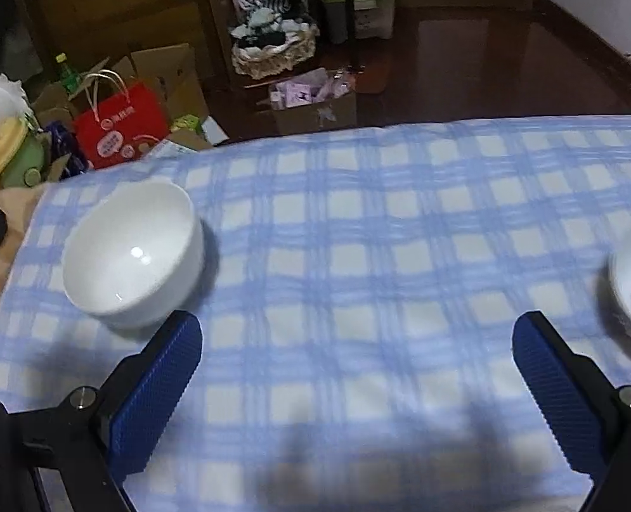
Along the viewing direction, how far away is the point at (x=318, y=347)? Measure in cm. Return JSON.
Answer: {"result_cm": 26.8}
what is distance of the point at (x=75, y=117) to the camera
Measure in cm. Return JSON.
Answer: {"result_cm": 86.0}
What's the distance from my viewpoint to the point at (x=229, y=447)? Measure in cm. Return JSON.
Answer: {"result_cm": 24.1}
